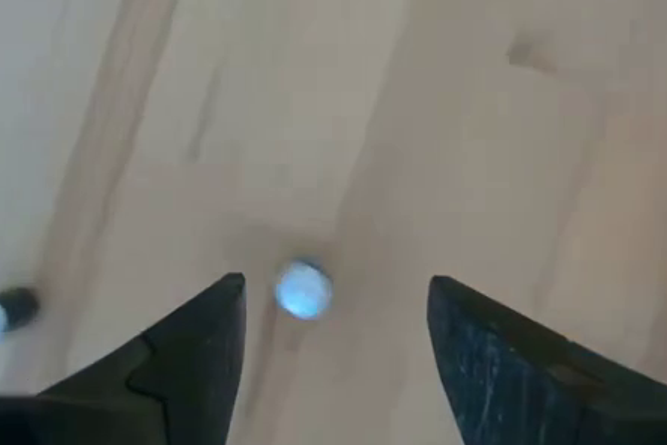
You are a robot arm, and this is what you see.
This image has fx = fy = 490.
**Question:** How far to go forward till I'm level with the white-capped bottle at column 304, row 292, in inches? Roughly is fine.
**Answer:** 2 in.

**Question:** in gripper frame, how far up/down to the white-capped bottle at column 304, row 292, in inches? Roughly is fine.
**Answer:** Down: 1 in.

